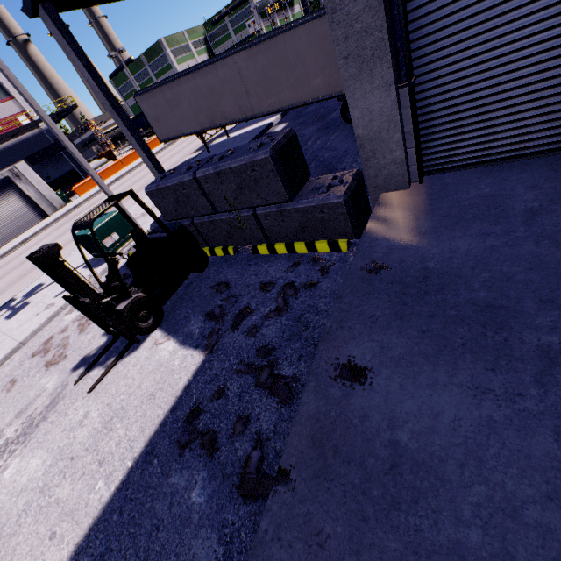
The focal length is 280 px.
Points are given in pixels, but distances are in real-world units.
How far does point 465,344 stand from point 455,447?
895mm

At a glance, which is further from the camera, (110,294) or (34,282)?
(34,282)

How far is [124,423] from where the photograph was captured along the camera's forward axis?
4105 millimetres

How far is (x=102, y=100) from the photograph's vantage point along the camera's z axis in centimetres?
668

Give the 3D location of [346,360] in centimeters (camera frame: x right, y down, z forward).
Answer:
(72, 87, 304)

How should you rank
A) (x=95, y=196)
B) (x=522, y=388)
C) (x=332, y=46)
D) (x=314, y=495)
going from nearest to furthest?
(x=522, y=388)
(x=314, y=495)
(x=332, y=46)
(x=95, y=196)

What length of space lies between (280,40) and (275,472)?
1429cm

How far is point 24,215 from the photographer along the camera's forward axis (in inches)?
1056

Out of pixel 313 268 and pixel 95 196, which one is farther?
pixel 95 196

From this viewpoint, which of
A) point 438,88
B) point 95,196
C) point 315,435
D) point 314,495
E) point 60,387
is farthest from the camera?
point 95,196

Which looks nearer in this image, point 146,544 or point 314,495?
point 314,495

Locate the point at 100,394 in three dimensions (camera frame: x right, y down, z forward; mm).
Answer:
(-3098, 1952, 4824)

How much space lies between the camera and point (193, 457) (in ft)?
10.8

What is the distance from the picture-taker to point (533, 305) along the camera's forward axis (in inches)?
102

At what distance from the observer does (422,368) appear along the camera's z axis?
265cm

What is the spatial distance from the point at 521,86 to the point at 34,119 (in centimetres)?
4633

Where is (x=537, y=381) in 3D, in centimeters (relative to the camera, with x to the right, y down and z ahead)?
(203, 80, 221)

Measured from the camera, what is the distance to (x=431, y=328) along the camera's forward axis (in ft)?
9.30

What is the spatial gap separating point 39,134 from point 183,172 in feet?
135

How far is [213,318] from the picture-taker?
507 centimetres

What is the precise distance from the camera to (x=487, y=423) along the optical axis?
220 cm

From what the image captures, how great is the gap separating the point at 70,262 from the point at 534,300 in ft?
46.6

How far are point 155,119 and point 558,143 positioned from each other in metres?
18.9
